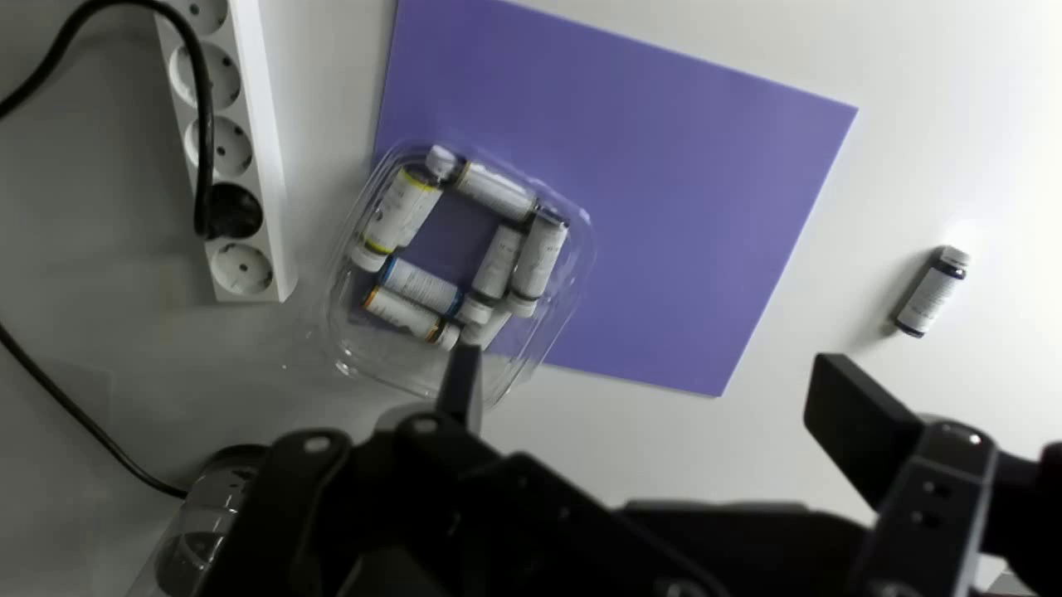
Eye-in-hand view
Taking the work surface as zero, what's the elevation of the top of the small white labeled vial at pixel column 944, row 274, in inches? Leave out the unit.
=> 1.0
